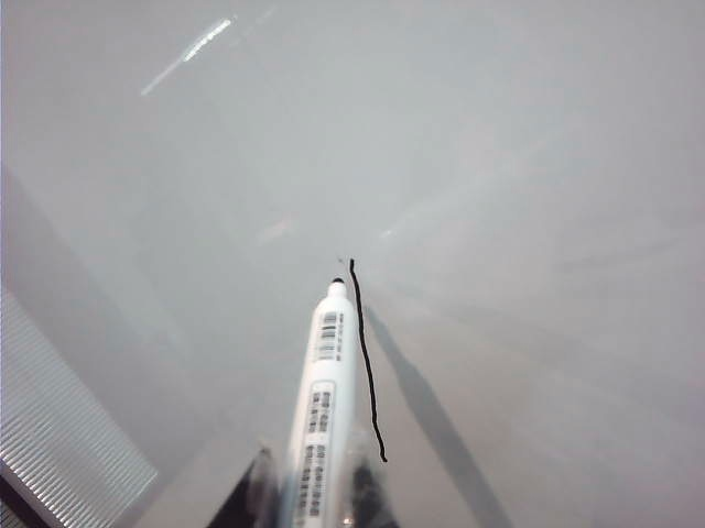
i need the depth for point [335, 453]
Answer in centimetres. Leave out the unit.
10.6
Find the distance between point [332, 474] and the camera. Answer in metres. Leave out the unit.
0.101
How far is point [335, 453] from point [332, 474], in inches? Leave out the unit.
0.2
